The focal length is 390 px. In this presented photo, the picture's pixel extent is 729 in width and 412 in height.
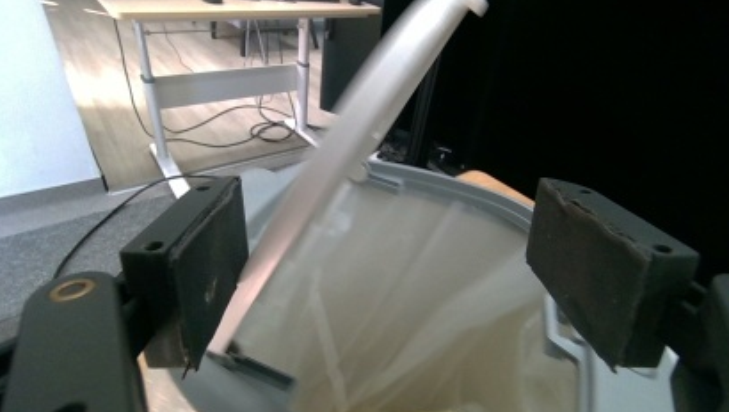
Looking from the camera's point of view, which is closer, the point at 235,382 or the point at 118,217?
the point at 235,382

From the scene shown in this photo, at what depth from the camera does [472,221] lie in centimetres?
24.8

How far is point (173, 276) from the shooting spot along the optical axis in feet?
0.223

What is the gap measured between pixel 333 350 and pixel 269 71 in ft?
5.939

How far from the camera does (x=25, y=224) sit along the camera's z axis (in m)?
1.334

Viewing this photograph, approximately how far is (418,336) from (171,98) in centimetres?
169.8

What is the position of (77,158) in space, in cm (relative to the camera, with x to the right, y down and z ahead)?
(-106.3, -17.4, 141.8)

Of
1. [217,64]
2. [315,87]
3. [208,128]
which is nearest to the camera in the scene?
[208,128]

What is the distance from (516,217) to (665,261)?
17.0 centimetres

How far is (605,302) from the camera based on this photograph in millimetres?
78

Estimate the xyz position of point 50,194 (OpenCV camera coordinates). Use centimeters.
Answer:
(-114.6, -4.2, 139.9)

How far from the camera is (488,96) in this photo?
1.528m

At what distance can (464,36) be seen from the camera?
5.037 ft

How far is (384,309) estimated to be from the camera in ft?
0.902

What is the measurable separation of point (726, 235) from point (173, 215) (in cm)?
138.2

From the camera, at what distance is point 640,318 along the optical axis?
0.233ft

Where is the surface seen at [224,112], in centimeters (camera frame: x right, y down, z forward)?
(-82.2, -55.1, 227.2)

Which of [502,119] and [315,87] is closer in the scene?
[502,119]

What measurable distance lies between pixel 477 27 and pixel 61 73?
147.1cm

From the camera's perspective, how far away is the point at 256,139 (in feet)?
6.758

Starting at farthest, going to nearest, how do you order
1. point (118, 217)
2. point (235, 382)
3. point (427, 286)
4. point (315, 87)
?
point (315, 87) → point (118, 217) → point (427, 286) → point (235, 382)

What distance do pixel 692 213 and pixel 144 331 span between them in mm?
1382
